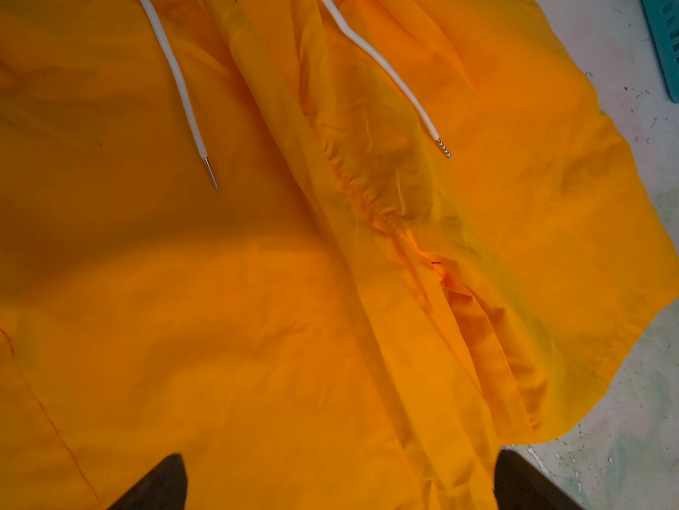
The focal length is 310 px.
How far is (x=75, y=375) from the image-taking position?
177 millimetres

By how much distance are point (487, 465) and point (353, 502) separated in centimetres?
10.0

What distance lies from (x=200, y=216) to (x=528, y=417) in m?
0.266

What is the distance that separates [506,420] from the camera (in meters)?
0.225

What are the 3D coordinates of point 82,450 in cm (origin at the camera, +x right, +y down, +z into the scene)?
(-14.8, 10.5, 17.4)

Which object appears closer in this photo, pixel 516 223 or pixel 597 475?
pixel 516 223

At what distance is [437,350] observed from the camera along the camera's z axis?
20.8cm

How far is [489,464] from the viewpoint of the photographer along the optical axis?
217 millimetres

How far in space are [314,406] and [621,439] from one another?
0.323 metres

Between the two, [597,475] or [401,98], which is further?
[597,475]

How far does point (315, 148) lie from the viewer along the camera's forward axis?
201 millimetres

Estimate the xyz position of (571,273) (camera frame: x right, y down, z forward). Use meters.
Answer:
(0.200, 0.016, 0.270)

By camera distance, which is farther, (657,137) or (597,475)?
(657,137)

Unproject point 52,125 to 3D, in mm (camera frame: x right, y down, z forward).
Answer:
(-167, -70, 190)

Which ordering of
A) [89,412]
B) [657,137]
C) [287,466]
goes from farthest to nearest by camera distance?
[657,137]
[287,466]
[89,412]

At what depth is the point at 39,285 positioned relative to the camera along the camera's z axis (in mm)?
173

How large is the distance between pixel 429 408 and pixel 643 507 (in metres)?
0.307

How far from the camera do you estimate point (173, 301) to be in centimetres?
19.4

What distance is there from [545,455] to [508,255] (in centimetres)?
18.1

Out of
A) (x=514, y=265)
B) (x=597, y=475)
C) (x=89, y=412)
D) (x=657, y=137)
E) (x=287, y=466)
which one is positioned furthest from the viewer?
(x=657, y=137)

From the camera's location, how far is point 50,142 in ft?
0.618

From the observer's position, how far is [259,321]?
0.206 metres

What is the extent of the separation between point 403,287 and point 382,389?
0.071 metres
